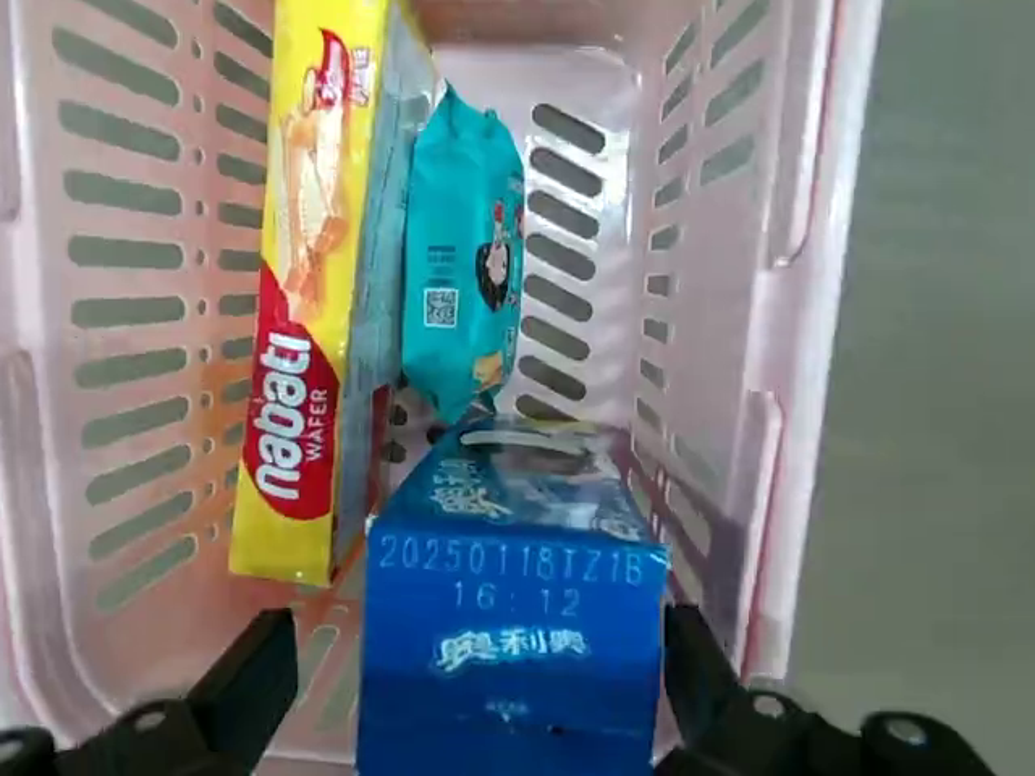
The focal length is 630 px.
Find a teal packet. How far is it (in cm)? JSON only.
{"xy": [464, 214], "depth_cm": 22.8}
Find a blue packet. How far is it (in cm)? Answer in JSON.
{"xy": [519, 569], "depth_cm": 11.8}
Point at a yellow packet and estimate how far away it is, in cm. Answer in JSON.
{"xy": [350, 57], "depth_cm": 17.9}
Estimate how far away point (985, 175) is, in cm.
26.3
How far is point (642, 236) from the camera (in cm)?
26.4
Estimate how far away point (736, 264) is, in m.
0.154
